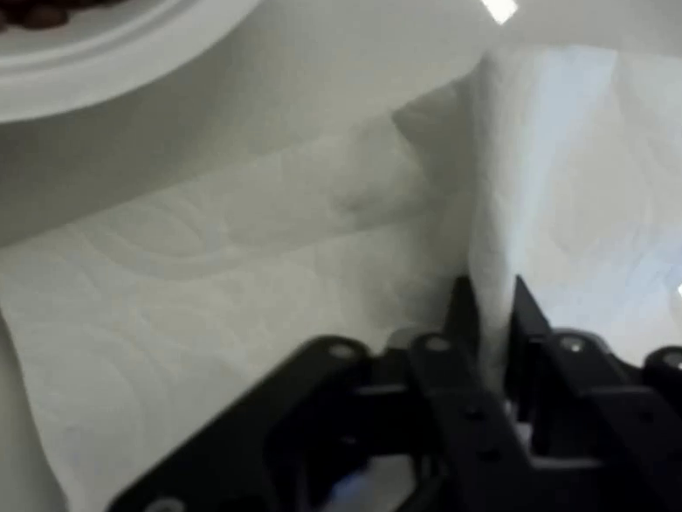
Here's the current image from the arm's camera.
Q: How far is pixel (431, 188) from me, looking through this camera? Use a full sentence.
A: Relative to the camera, pixel (431, 188) sits at a depth of 17.4 centimeters.
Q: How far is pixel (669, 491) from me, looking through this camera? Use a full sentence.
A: Relative to the camera, pixel (669, 491) sits at a depth of 7.7 centimeters.
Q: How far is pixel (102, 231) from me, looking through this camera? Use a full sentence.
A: Relative to the camera, pixel (102, 231) sits at a depth of 17.4 centimeters.
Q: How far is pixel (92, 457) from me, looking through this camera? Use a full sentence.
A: Relative to the camera, pixel (92, 457) sits at a depth of 16.7 centimeters.
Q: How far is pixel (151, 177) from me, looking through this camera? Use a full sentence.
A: Relative to the camera, pixel (151, 177) sits at a depth of 17.9 centimeters.
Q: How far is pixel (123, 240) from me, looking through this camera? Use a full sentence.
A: Relative to the camera, pixel (123, 240) sits at a depth of 17.4 centimeters.
